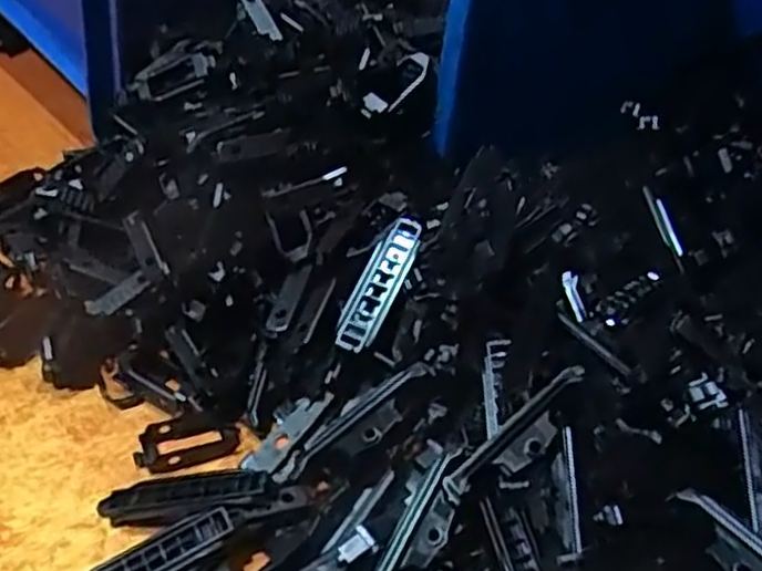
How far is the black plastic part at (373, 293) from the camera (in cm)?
40.0
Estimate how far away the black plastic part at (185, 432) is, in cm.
41.3
